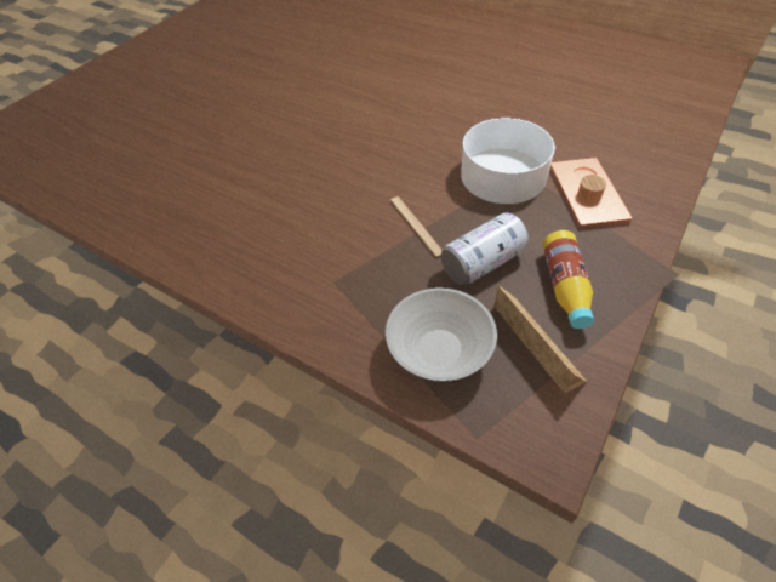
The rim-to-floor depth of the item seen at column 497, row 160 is 6.4 centimetres.
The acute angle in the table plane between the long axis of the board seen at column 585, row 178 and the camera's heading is 3°.
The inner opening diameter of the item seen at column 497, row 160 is 15.0 centimetres.
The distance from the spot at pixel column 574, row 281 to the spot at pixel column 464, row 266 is 15.0 centimetres.
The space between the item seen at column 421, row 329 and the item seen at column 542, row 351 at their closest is 3.3 centimetres.
